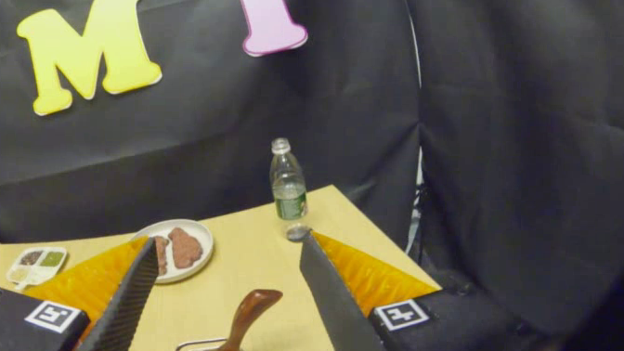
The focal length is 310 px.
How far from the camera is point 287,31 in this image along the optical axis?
68.3cm

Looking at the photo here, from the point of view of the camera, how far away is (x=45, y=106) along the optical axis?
498 mm

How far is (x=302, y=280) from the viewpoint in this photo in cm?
48.2

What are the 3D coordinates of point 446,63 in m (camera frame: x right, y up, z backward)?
(0.411, 0.329, -0.751)

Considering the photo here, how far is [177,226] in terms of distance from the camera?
24.11 inches

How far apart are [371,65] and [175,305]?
0.826m

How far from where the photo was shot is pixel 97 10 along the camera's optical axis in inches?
18.95

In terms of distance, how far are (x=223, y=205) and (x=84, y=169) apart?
1.275 feet

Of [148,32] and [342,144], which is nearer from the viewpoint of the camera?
[148,32]

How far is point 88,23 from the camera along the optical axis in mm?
484

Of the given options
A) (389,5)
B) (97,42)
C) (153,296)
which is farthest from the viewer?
(389,5)

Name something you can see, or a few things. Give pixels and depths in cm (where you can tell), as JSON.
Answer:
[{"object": "table", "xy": [280, 267], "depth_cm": 51.5}, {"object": "wooden spoon", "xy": [235, 345]}, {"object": "plate", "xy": [206, 243], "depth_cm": 56.3}, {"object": "water bottle", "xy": [287, 189]}, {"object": "small divided dish", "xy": [36, 265], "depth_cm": 44.4}]

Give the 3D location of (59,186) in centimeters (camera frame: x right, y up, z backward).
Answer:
(-63.0, -6.4, -57.0)

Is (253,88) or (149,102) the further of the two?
(253,88)

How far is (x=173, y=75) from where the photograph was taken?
619 millimetres

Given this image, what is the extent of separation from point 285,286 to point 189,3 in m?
0.742

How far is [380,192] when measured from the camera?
100.9cm

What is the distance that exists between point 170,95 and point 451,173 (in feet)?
2.789
